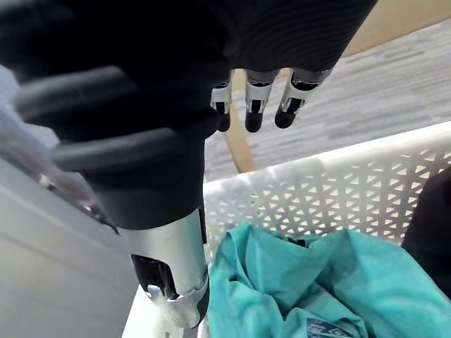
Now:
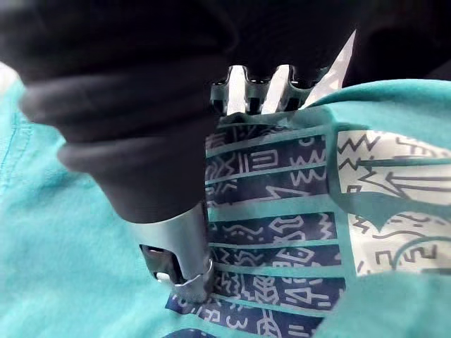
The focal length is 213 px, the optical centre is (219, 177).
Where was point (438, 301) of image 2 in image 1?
out of view
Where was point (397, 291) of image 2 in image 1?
out of view
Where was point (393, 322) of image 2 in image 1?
out of view
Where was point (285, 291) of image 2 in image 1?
out of view
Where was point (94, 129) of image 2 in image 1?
on the gripper
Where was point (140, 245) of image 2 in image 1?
on the gripper
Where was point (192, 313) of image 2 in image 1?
out of view
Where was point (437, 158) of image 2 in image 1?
out of view
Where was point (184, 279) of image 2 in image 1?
on the gripper
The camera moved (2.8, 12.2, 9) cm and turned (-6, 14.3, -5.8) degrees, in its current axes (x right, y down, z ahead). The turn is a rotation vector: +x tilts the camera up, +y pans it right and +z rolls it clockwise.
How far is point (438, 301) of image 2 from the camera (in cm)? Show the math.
Same point in image 1: out of view, so can't triangulate
Estimated depth: about 8.5 cm
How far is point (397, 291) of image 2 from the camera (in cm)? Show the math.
Same point in image 1: out of view, so can't triangulate
Estimated depth: about 9.2 cm
